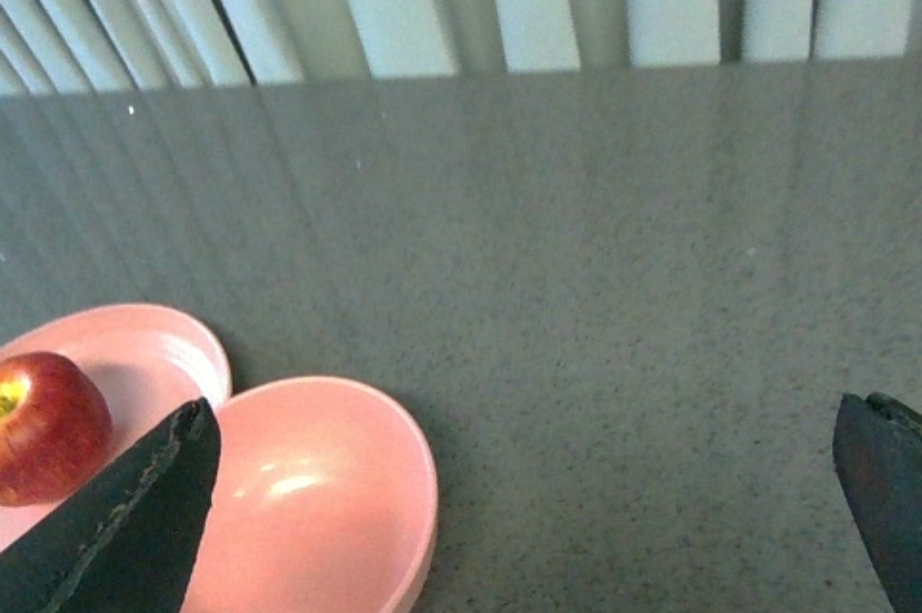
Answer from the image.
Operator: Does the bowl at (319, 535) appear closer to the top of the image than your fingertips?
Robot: No.
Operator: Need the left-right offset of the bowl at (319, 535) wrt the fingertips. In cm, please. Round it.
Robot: For the bowl at (319, 535): 6 centimeters left.
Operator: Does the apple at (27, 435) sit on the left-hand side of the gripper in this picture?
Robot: Yes.
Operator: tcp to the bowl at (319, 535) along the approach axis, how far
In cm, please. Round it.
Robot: 15 centimeters or so.
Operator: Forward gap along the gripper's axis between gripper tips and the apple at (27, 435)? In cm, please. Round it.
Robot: 19 centimeters ahead.
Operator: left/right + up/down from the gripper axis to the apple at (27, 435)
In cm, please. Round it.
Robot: Go 20 centimeters left and 19 centimeters down.
